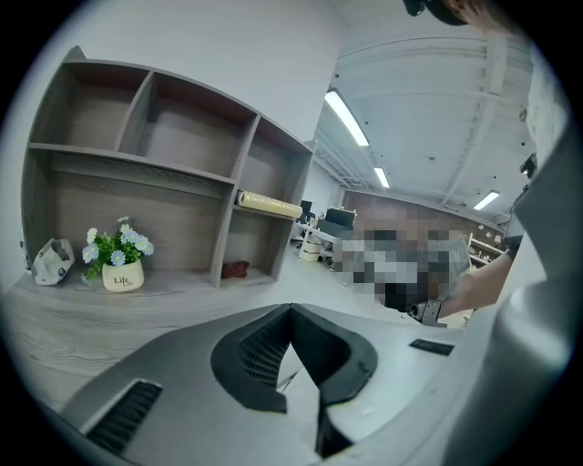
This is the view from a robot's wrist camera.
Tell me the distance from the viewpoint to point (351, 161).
~3567 millimeters
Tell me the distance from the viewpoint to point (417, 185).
~3215 millimeters
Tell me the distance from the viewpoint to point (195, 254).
~439 millimeters
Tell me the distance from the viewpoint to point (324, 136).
~2788 millimeters
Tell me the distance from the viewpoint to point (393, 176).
~3391 millimeters
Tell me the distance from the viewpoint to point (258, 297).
~433 millimeters
